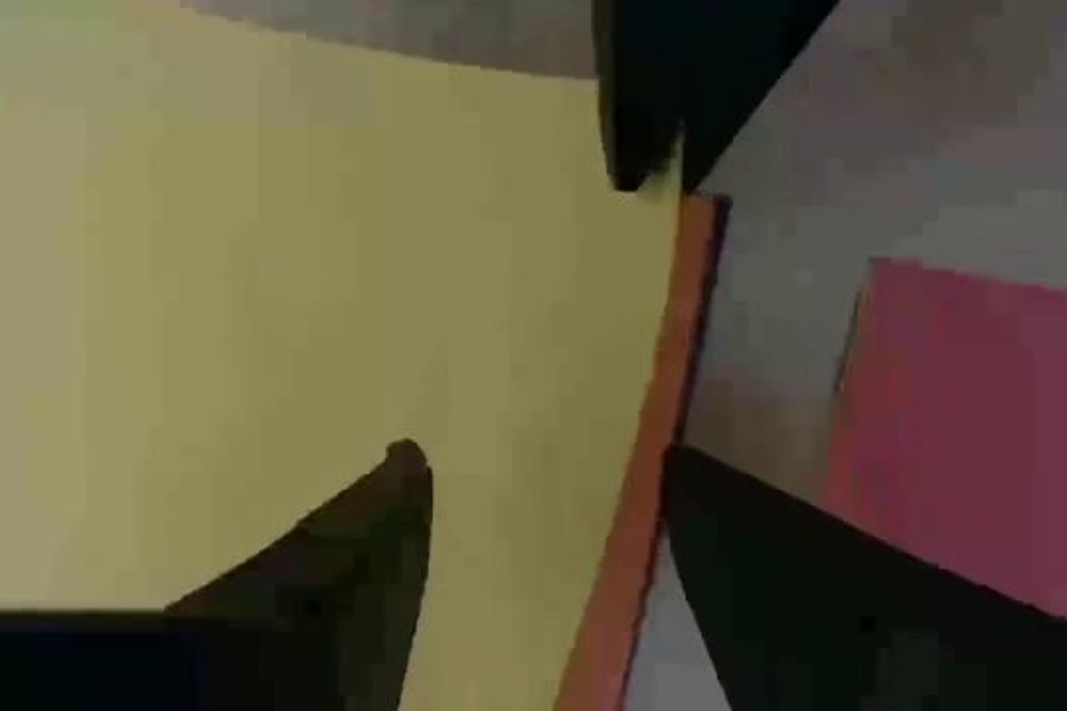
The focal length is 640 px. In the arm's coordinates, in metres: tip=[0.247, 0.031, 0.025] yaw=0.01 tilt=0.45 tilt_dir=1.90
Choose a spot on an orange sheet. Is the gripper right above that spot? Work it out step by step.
Orange sheet: pixel (641, 518)
Spot straight below the gripper: (549, 466)
Offset right in the image ≈ 0.018 m
Offset up in the image ≈ -0.011 m
Image right, in the arm's axes = (cos(yaw), sin(yaw)) = (cos(0.01), sin(0.01)) = (1.000, 0.010)
Image up, in the arm's axes = (-sin(yaw), cos(yaw)) = (-0.010, 1.000)
Move = offset right × image right + offset up × image up = 0.018 × (1.000, 0.010) + (-0.011) × (-0.010, 1.000) = (0.018, -0.011) m
New position = tip + move = (0.247, 0.031) + (0.018, -0.011) = (0.265, 0.020) m
Length of the move = √(0.018² + (-0.011)²) = 0.021 m
Lined up (within 0.02 m)? 0.021 ≥ 0.02, so no
